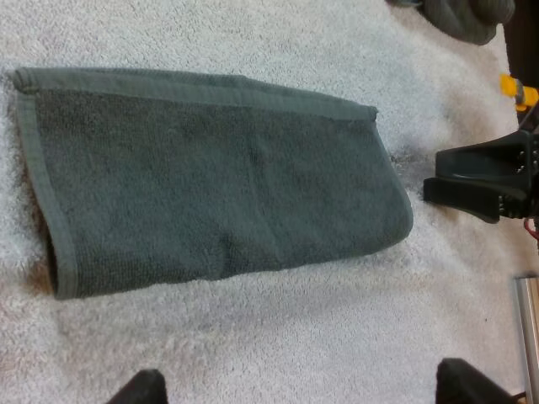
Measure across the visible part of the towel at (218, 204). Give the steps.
True size ≈ 13.7 cm
Edge pixels: (202, 75), (228, 276)
Size in the image = √((228 − 202)² + (276 − 75)²) = 203 px
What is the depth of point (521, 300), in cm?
57.3
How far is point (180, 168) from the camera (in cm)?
31.2
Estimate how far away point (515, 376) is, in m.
0.550
